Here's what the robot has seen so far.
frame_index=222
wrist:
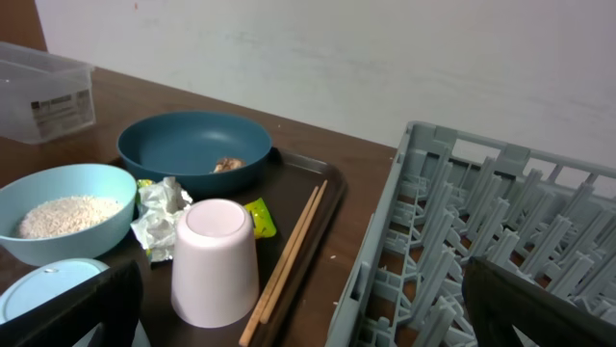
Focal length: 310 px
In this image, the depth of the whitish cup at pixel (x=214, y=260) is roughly 22.0 cm.
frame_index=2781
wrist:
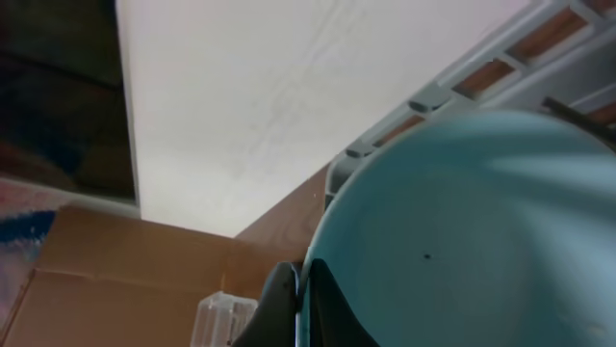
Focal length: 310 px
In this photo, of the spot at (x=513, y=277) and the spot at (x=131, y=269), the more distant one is the spot at (x=131, y=269).
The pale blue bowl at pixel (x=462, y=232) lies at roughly 12.8 cm from the camera.
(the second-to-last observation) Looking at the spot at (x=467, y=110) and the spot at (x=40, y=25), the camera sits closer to the spot at (x=467, y=110).
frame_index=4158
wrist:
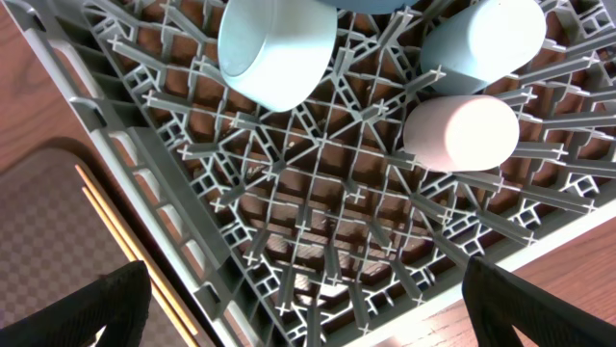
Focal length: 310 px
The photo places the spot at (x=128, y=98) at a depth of 34.3 cm.
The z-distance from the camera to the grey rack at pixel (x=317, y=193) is 35.0 cm.
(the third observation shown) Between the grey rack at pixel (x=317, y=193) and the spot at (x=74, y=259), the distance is 30.1 cm.
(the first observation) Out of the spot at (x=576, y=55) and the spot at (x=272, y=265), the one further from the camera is the spot at (x=576, y=55).
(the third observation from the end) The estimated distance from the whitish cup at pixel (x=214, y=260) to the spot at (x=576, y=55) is 55.1 cm.
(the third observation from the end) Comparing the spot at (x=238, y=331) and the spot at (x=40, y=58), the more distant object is the spot at (x=40, y=58).
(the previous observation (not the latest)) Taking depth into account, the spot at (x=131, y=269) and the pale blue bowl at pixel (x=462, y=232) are 120.9 cm apart.
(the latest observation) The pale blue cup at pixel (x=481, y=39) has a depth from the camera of 23.4 cm.
